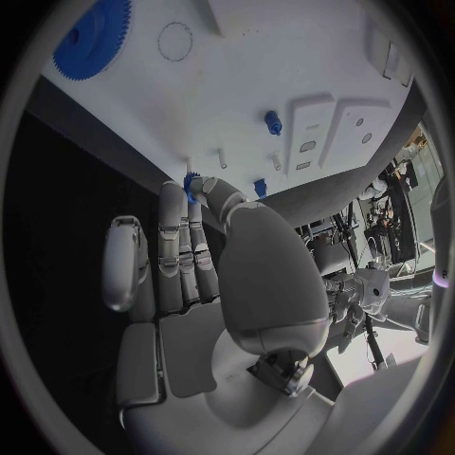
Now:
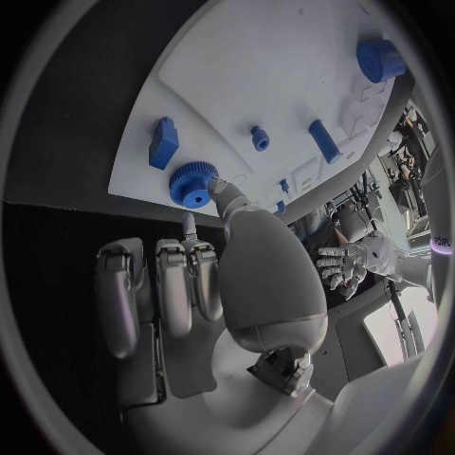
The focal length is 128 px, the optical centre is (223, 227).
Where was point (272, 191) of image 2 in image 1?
[249, 132]
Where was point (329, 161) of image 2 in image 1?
moved
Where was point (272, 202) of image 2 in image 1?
[247, 169]
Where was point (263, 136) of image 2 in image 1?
moved
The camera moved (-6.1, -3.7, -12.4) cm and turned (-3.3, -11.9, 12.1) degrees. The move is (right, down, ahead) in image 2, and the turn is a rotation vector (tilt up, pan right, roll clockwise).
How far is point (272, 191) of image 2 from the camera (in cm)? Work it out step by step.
In image 1: (249, 132)
Lens distortion: too large to triangulate
Estimated depth ≈ 23.2 cm
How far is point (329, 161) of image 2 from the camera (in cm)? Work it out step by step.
In image 1: it moved, so can't triangulate
Estimated depth ≈ 9.0 cm
